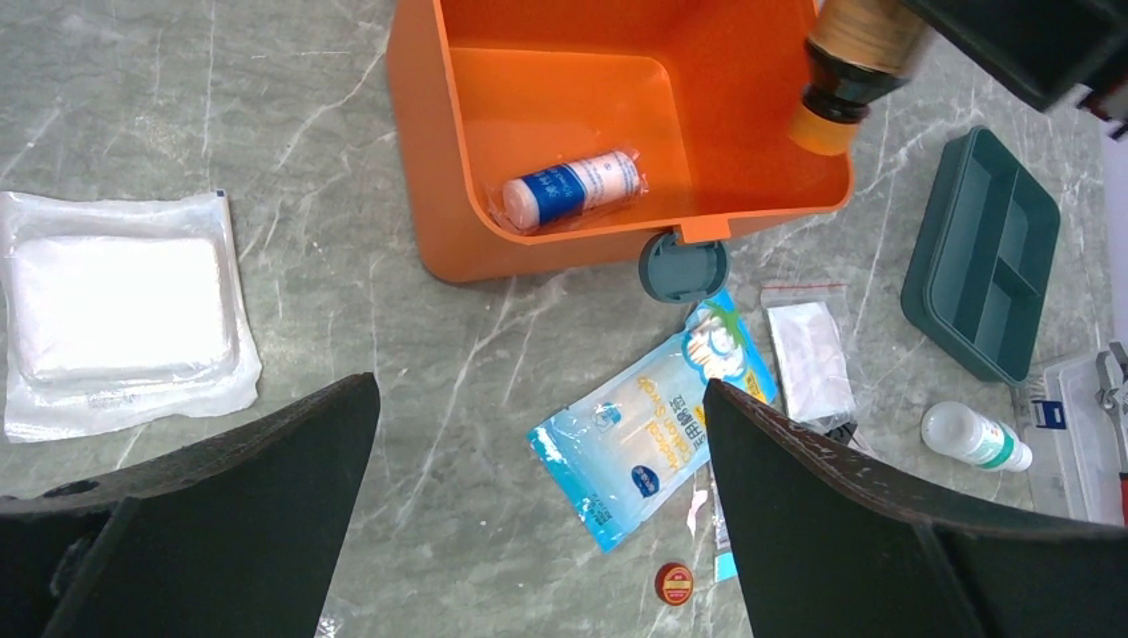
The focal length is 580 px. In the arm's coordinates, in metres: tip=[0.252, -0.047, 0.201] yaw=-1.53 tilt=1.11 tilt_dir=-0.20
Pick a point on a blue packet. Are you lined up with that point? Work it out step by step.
Blue packet: at (620, 445)
Where the gripper would land if lowered straight down: (405, 404)
Error right in the picture ≈ 0.132 m
Error up in the picture ≈ -0.024 m
Picture right, in the arm's axes = (cos(yaw), sin(yaw)) = (cos(-1.53), sin(-1.53)) = (0.041, -0.999)
Picture up, in the arm's axes = (-sin(yaw), cos(yaw)) = (0.999, 0.041)
Move = error right × picture right + error up × picture up = 0.132 × (0.041, -0.999) + (-0.024) × (0.999, 0.041) = (-0.019, -0.133) m
Goal = tip + move = (0.252, -0.047) + (-0.019, -0.133) = (0.233, -0.180) m
Length of the move = √((-0.019)² + (-0.133)²) = 0.134 m
Lined up (within 0.02 m)? 0.134 ≥ 0.02, so no
